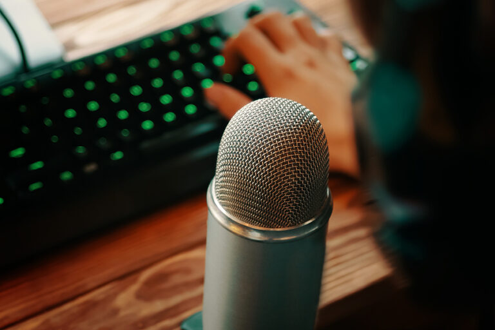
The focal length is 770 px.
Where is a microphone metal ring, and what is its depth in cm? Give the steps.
Location: (264, 231)
Opposite edges: (213, 215), (325, 224)
Apparent size = √((325 - 213)² + (224 - 215)²) = 112 px
Real size ≈ 5.4 cm
Depth = focal length · real size / apparent size = 770 · 5.4 / 112 = 37.1 cm
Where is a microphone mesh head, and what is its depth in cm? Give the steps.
Location: (272, 164)
Opposite edges: (266, 227), (279, 98)
Apparent size = √((279 - 266)² + (227 - 98)²) = 130 px
Real size ≈ 6.1 cm
Depth = focal length · real size / apparent size = 770 · 6.1 / 130 = 36.1 cm
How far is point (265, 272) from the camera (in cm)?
37.9
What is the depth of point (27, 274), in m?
0.485
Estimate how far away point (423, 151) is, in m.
0.511
